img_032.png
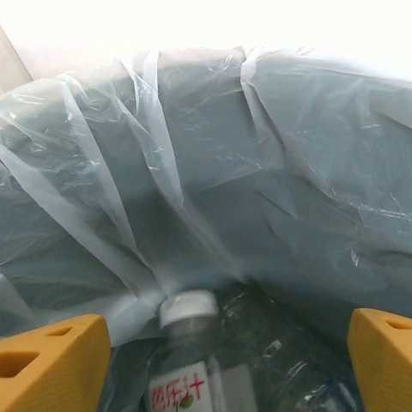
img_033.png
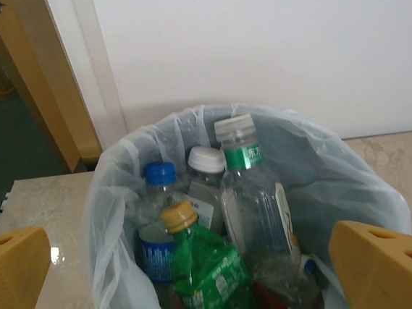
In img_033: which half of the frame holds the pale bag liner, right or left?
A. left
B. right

A. left

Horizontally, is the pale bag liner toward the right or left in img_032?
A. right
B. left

A. right

